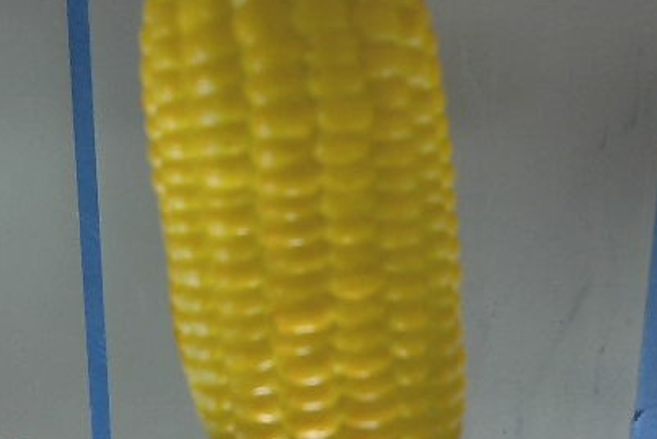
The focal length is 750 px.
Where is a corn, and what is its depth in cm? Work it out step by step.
Location: (292, 88)
Opposite edges: (169, 274), (456, 244)
Size in pixels = √((456 - 169)² + (274 - 244)²) = 289 px
Actual size ≈ 4.4 cm
Depth = focal length × actual size / size in pixels = 750 × 4.4 / 289 = 11.4 cm
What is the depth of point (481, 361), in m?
0.315
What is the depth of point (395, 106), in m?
0.107
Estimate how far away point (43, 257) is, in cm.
34.7
